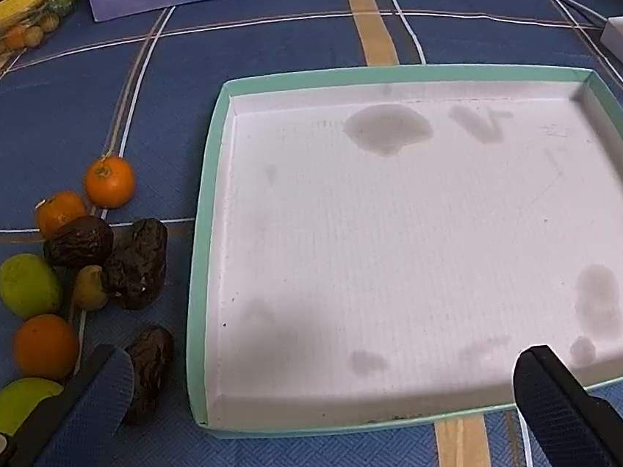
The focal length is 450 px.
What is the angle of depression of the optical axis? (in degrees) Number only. 57
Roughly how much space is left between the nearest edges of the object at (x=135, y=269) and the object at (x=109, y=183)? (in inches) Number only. 1.2
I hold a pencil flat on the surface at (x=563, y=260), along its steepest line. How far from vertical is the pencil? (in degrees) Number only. 90
